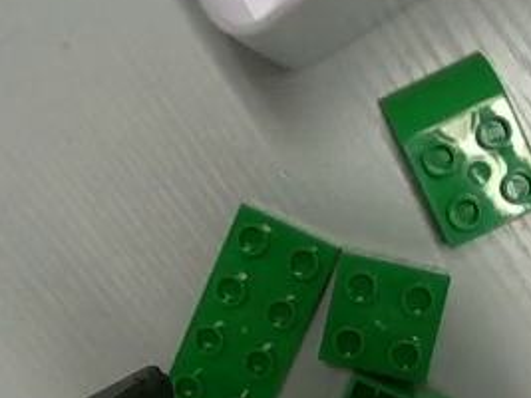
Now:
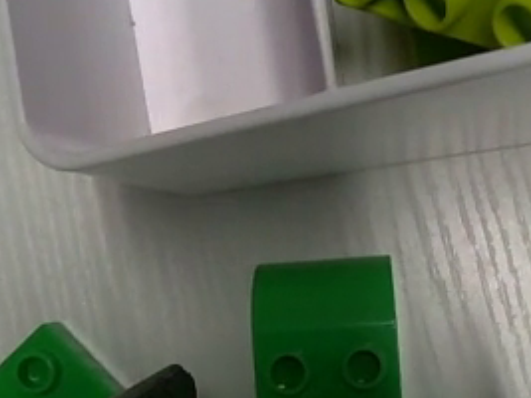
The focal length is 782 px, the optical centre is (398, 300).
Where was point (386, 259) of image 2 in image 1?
[476, 55]
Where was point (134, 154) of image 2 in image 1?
out of view
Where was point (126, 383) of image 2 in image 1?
[316, 229]
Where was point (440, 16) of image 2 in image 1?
out of view
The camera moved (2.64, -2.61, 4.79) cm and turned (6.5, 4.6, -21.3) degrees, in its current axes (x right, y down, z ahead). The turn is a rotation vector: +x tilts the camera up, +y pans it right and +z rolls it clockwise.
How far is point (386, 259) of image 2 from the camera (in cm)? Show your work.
Same point in image 1: (476, 55)
Lens distortion: small
Corrected for the turn = (476, 55) rotated by (-6.5, -4.6, 21.3) degrees = (478, 181)
Disparity in x = 478 − 386 = 92 px
Pixels from centre = 478 − 398 = 80 px
Depth = (focal length × move right − pixels from centre × move ahead) ÷ disparity = (782 × 2.64 − 80 × 4.79) ÷ 92 = (2064.48 − 383.2) ÷ 92 = 1681.28 ÷ 92 = 18.3 cm
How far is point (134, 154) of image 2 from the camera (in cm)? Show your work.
Same point in image 1: out of view, so can't triangulate
Estimated depth ≈ 10.8 cm
